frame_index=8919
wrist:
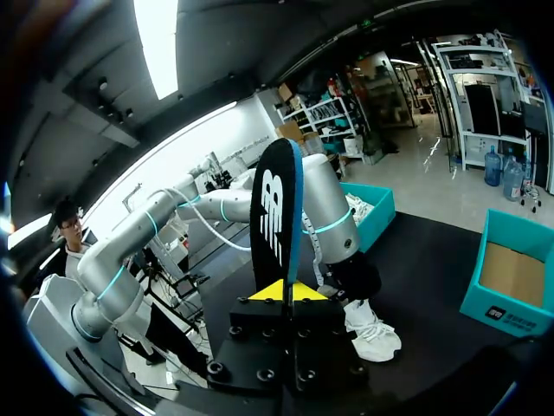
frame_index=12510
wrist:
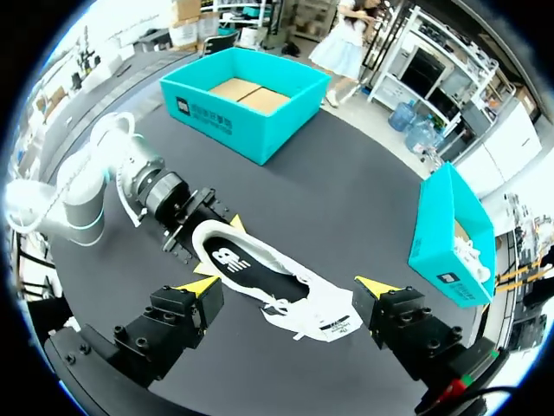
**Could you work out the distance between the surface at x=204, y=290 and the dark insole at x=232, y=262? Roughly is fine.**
0.2 m

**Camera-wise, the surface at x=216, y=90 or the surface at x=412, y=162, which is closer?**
the surface at x=216, y=90

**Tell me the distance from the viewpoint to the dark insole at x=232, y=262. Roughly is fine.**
0.3 m

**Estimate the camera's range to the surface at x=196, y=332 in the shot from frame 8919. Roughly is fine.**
1.6 m

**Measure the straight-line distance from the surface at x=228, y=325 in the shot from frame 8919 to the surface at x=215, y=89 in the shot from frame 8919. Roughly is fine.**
5.2 m

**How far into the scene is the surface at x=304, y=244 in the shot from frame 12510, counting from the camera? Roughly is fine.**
0.3 m

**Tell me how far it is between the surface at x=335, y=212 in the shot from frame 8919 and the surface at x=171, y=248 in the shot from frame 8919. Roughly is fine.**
2.8 m

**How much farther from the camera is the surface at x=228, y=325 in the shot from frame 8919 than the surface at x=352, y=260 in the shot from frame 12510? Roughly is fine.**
0.3 m

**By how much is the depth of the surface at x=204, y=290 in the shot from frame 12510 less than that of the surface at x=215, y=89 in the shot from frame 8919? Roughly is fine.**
3.7 m

